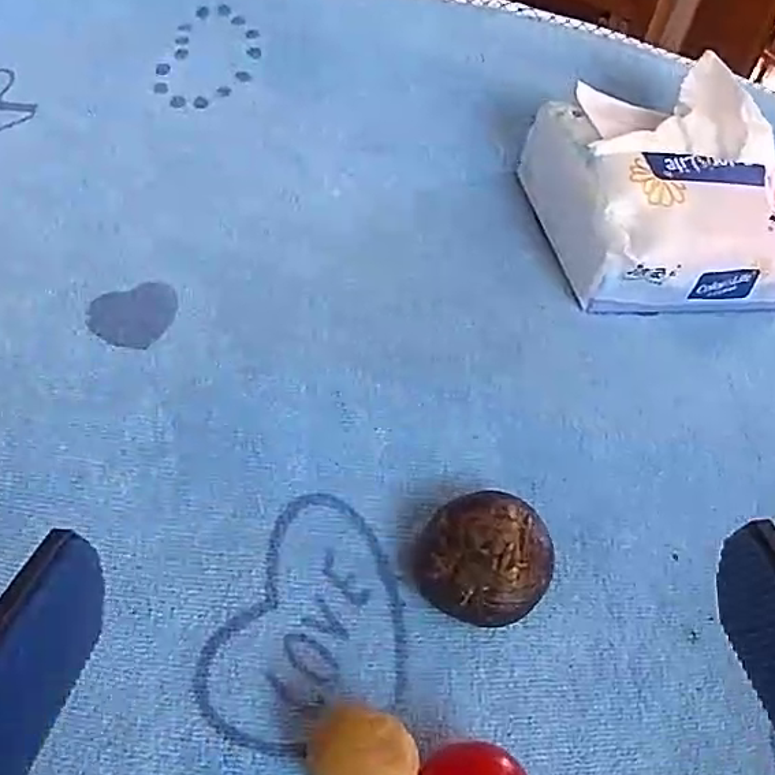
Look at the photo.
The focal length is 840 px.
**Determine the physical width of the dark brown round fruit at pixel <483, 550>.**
Around 0.040 meters

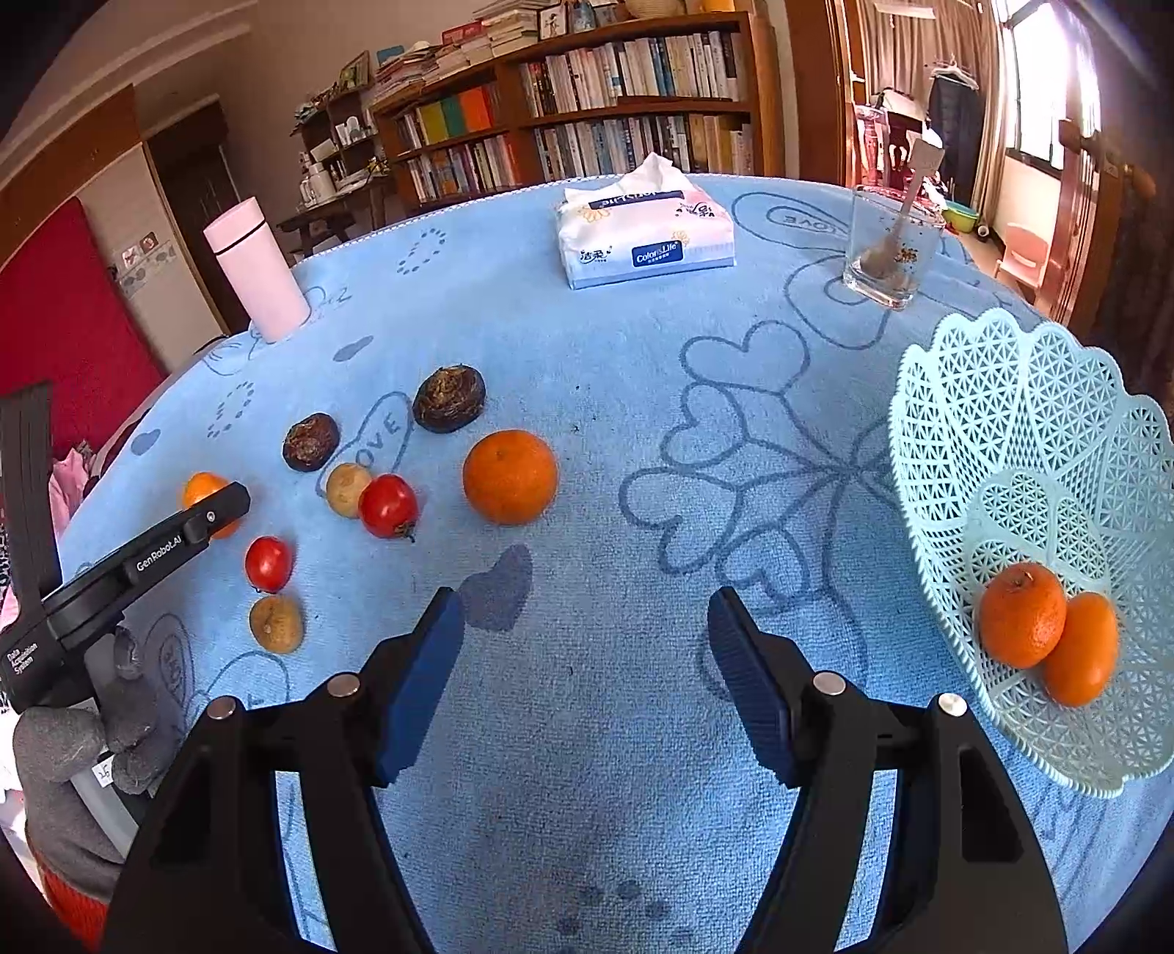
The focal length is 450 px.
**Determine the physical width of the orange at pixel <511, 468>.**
Around 0.039 meters

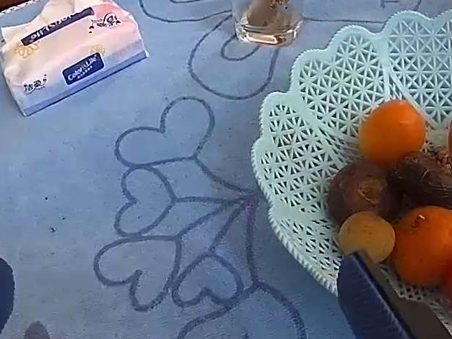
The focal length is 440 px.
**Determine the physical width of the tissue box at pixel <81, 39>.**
Around 0.122 meters

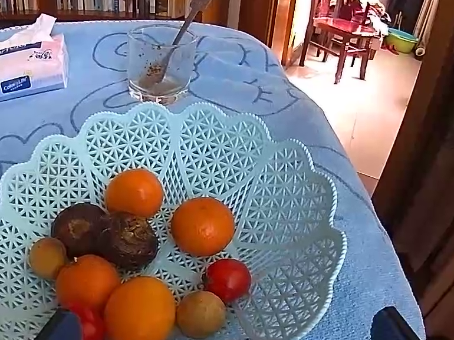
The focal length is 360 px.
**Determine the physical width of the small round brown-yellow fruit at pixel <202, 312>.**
Around 0.026 meters

